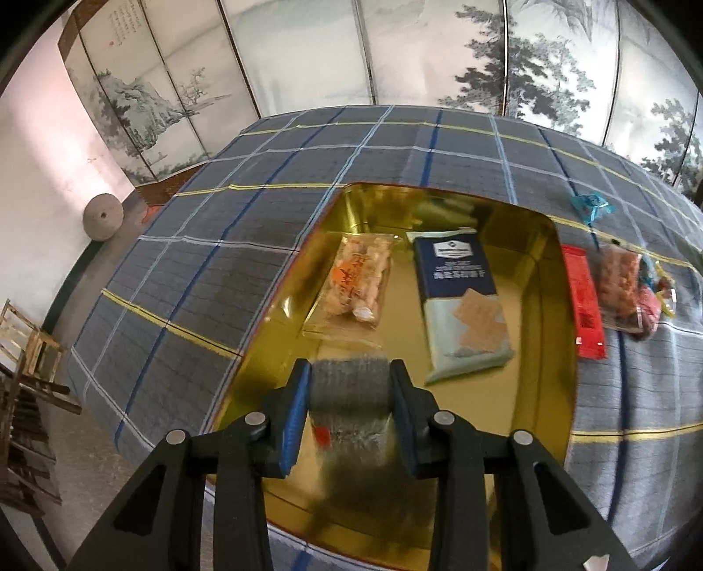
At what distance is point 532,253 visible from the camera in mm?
194

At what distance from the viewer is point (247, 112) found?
944mm

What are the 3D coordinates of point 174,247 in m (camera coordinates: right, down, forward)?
(-0.233, -0.067, 0.300)

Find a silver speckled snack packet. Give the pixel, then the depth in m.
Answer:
(349, 409), 0.100 m

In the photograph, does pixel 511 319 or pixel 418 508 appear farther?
pixel 511 319

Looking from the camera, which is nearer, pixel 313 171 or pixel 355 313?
pixel 355 313

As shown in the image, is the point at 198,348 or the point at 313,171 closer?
the point at 198,348

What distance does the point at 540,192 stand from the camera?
25.1cm

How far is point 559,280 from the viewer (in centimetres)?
14.2

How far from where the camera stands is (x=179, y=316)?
0.231m

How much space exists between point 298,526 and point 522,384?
0.171m

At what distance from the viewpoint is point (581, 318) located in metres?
0.149

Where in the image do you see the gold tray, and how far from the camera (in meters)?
(545, 360), 0.144 meters

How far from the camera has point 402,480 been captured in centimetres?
13.2

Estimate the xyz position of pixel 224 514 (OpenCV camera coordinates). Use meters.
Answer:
(-0.027, 0.047, 0.040)

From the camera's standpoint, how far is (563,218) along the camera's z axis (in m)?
0.223

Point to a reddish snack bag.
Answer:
(620, 286)

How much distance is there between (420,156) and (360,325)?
0.261 meters

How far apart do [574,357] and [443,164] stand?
281mm

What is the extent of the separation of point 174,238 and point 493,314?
38.3 cm

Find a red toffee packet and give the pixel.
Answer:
(585, 303)
